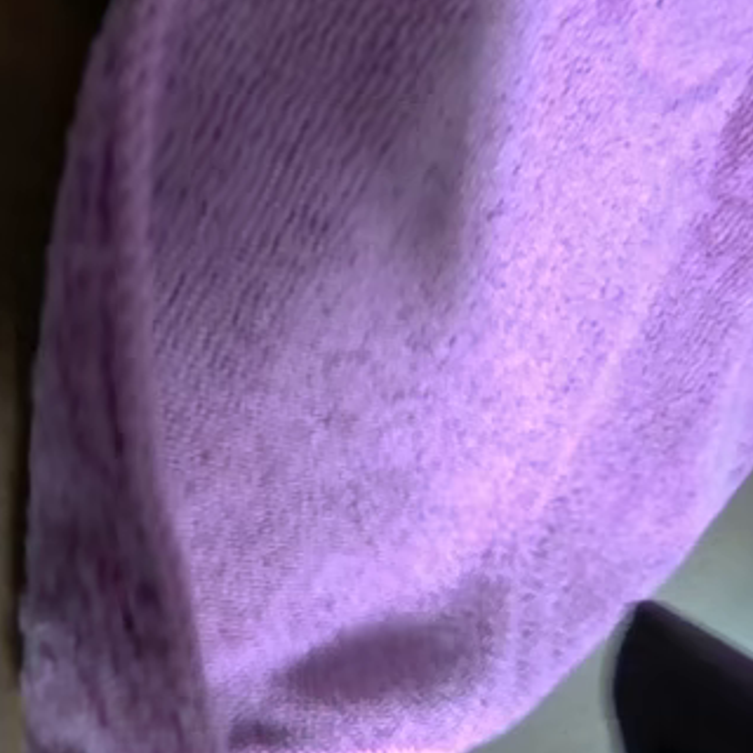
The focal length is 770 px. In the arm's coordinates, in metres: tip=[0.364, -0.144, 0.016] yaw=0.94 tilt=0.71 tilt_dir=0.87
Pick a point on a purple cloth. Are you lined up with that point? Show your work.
Purple cloth: pixel (488, 182)
Going straight down, the gripper lands at: (149, 530)
Gap right in the picture ≈ 0.069 m
Gap up in the picture ≈ 0.041 m
Picture right, in the arm's axes = (cos(yaw), sin(yaw)) = (cos(0.94), sin(0.94)) = (0.590, 0.808)
Picture up, in the arm's axes = (-sin(yaw), cos(yaw)) = (-0.808, 0.590)
Move = gap right × picture right + gap up × picture up = 0.069 × (0.590, 0.808) + 0.041 × (-0.808, 0.590) = (0.008, 0.080) m
New position = tip + move = (0.364, -0.144) + (0.008, 0.080) = (0.372, -0.064) m
Length of the move = √(0.008² + 0.080²) = 0.080 m
Lined up (within 0.02 m)? 0.080 ≥ 0.02, so no
